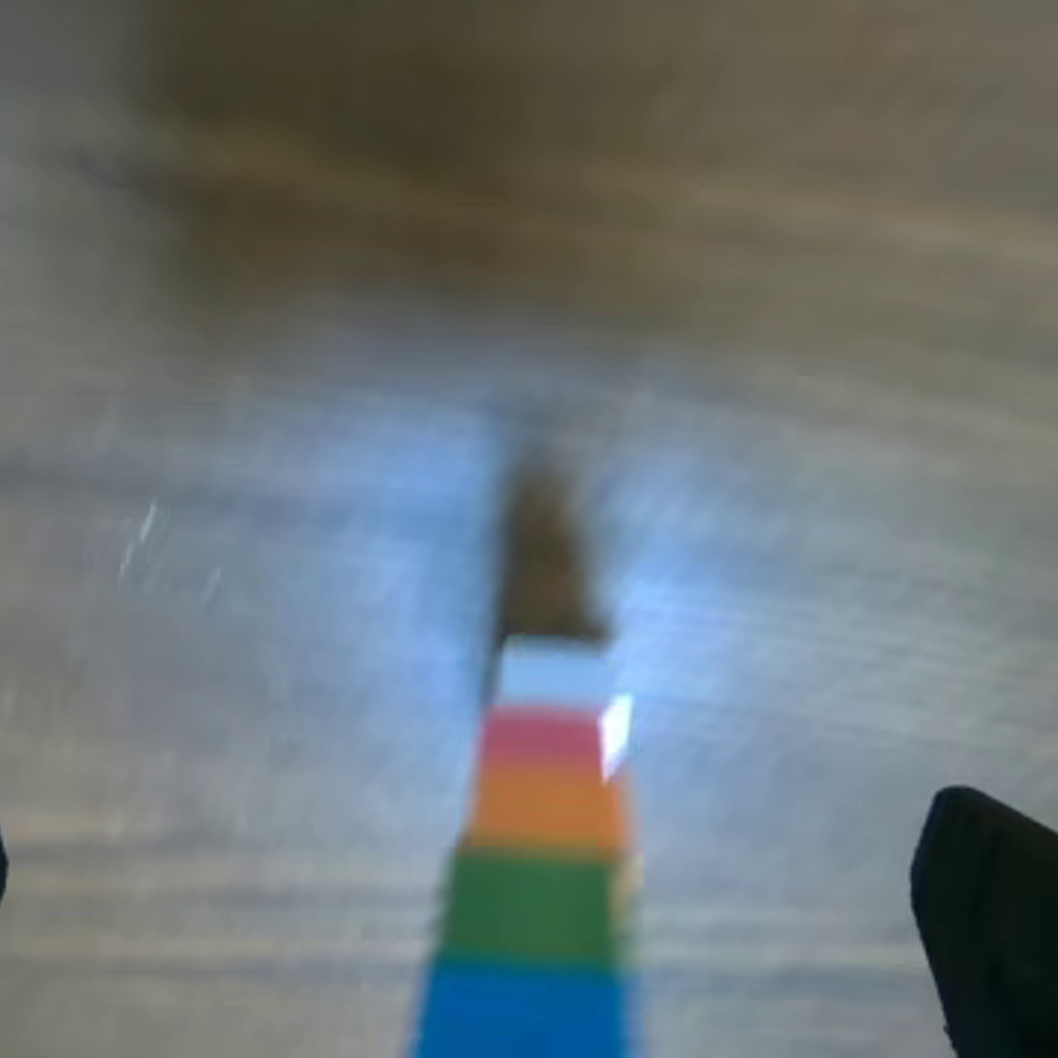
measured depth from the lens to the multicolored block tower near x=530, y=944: 12.8cm
